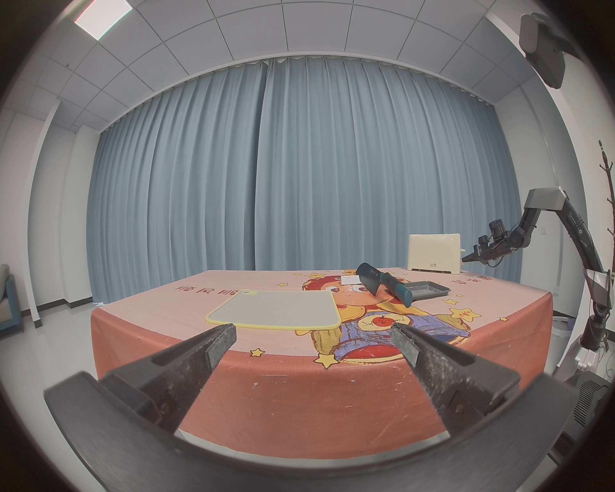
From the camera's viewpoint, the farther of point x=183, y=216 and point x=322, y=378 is point x=183, y=216.
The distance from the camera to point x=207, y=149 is 46.9 inches.
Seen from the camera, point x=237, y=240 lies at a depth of 48.0 inches.
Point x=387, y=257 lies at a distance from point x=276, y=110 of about 61.1 inches.
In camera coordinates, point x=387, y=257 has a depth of 47.0 inches.
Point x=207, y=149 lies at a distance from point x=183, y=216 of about 24.9 inches.
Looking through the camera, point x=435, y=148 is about 45.1 inches away.
